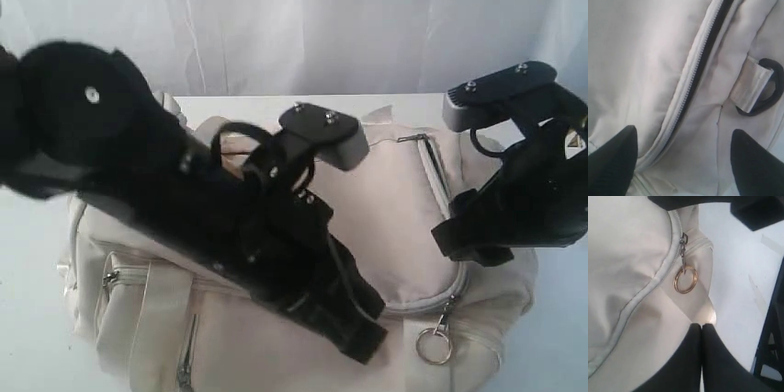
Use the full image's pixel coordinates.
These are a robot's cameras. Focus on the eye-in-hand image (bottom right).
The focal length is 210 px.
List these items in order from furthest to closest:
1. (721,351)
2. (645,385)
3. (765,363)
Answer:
1. (765,363)
2. (721,351)
3. (645,385)

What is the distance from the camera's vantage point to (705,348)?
92mm

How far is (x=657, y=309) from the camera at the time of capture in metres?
0.253

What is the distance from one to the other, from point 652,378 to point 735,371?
2.7 cm

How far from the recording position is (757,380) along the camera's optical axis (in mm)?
68

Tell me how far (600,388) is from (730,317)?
188mm

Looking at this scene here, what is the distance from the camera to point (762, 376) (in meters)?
0.304

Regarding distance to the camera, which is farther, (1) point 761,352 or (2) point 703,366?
(1) point 761,352

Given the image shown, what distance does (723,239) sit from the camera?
358 millimetres

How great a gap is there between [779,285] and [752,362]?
0.140 m

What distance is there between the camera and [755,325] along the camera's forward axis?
12.93 inches

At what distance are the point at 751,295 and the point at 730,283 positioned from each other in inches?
1.60

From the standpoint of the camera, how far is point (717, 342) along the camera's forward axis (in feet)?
0.308

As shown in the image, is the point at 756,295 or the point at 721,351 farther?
the point at 756,295

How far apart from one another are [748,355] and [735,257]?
0.519ft

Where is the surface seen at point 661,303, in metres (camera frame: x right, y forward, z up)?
(-0.029, 0.252, -0.011)

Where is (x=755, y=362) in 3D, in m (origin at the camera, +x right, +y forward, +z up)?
(0.102, 0.311, -0.101)

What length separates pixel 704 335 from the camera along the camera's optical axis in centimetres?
10.0

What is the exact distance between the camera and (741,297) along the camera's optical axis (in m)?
0.335

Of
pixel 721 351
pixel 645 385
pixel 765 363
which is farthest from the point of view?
pixel 765 363

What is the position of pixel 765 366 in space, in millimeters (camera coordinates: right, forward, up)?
(116, 312, -106)

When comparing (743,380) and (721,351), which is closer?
(743,380)

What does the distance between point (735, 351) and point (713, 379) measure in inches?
9.90
